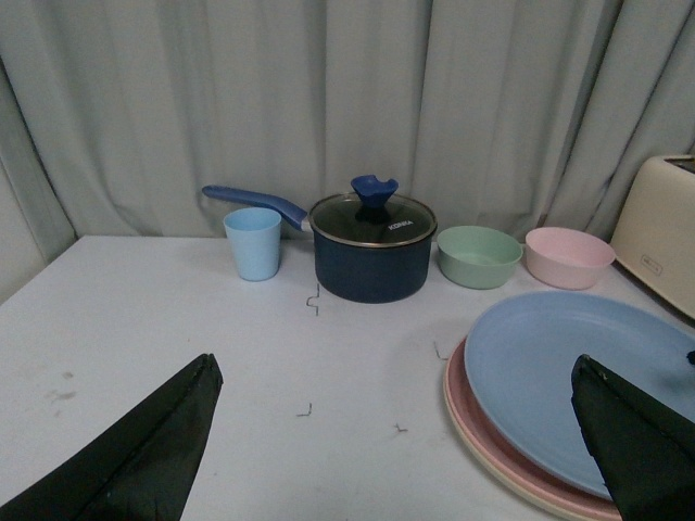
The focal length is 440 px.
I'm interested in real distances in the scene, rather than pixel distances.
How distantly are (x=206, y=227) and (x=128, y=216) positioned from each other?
0.410 ft

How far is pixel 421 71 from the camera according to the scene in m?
0.544

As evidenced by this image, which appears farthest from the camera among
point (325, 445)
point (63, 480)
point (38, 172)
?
point (38, 172)

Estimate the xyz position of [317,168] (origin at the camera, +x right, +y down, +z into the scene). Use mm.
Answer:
(-42, -139, 618)

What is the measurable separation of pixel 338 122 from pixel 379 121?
55 millimetres

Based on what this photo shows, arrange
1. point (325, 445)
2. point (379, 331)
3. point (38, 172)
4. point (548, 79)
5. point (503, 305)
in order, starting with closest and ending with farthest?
point (325, 445), point (503, 305), point (379, 331), point (548, 79), point (38, 172)

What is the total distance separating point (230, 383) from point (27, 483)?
17.6cm

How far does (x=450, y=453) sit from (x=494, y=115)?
16.66 inches

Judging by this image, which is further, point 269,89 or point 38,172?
point 38,172

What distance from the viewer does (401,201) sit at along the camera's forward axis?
1.946 ft

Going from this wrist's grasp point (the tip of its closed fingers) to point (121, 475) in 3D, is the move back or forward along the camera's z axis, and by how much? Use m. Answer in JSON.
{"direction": "back", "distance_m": 0.037}

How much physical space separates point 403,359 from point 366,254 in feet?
0.421

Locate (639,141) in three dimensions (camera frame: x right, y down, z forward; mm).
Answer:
(399, -171, 587)

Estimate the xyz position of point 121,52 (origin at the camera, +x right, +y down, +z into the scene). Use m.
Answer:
(-0.277, -0.262, 0.525)

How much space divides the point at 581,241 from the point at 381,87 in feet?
1.230

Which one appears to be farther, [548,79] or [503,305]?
[548,79]

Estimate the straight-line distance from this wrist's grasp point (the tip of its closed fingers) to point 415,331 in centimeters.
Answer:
42.1

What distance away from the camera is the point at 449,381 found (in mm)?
406

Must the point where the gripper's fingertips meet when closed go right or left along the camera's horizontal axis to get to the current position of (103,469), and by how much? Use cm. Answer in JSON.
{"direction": "left", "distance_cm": 4.6}

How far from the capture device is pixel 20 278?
1.921 ft

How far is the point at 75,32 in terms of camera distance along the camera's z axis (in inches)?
20.58

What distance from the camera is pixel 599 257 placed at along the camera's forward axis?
2.025ft

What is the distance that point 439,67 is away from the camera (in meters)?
0.531

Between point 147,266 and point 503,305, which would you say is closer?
point 503,305

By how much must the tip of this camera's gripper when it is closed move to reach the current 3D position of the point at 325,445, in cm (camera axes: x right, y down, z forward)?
(-2.8, 13.4, 27.4)

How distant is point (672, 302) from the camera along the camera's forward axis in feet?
1.777

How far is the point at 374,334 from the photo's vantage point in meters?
0.506
